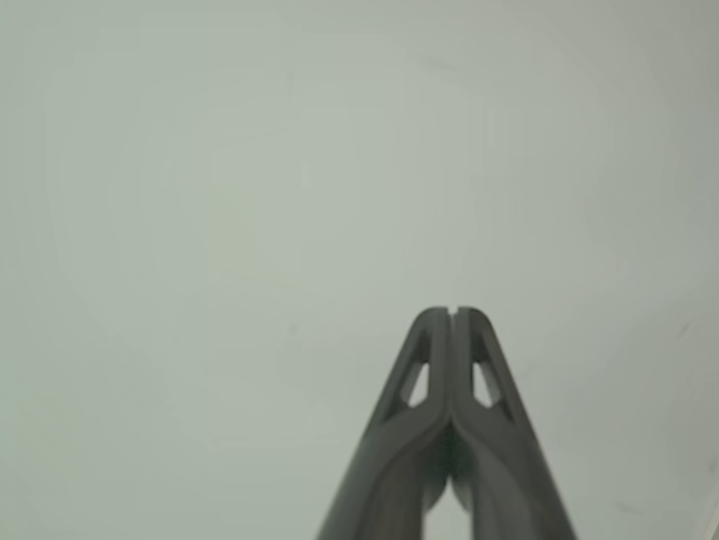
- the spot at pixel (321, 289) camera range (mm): 616
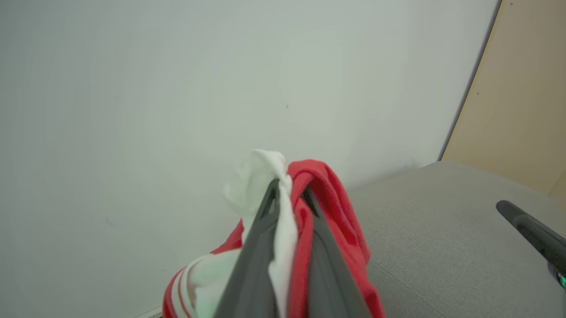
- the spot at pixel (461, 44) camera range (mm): 1022
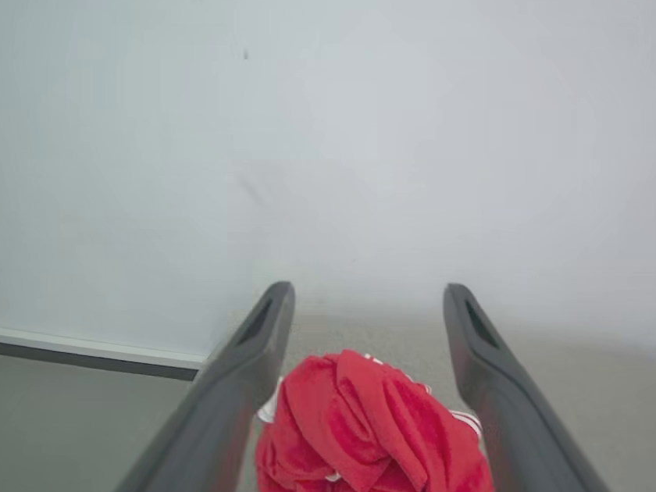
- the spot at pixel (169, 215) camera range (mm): 547
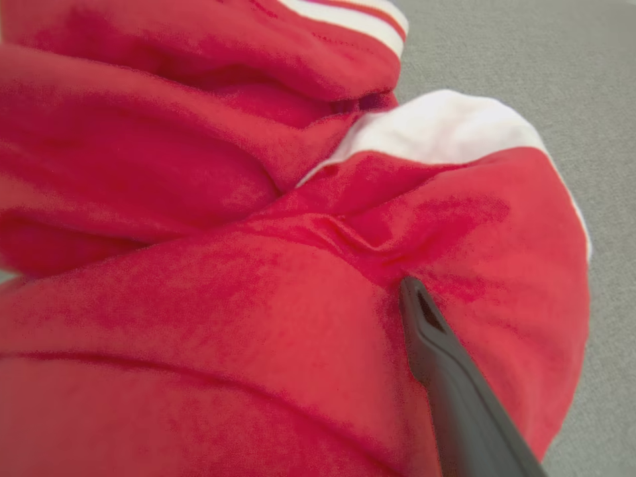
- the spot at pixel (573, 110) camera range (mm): 190
